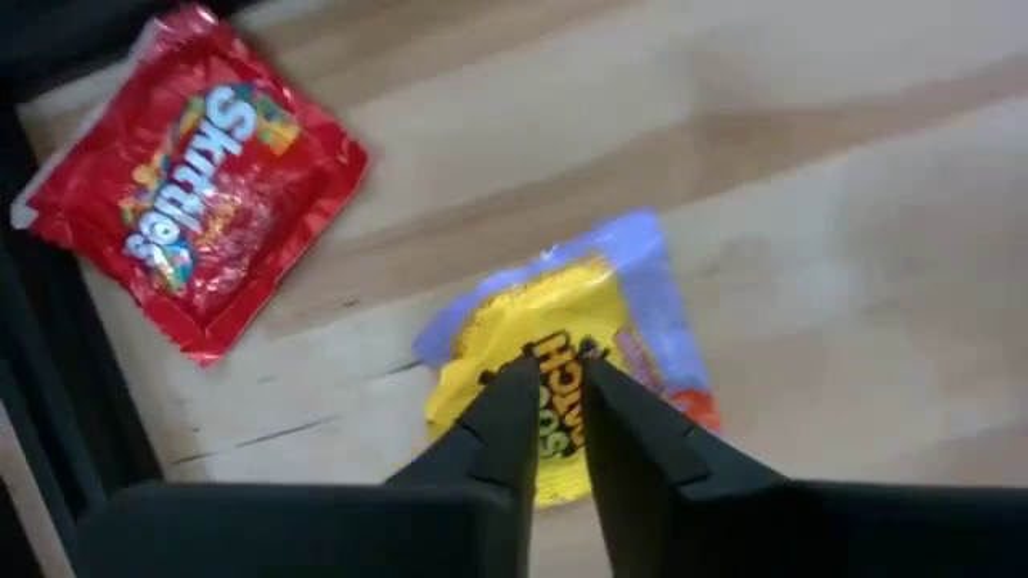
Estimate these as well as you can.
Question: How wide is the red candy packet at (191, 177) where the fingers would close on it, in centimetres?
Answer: 6.8 centimetres

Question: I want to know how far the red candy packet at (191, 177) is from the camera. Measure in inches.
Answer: 5.7 inches

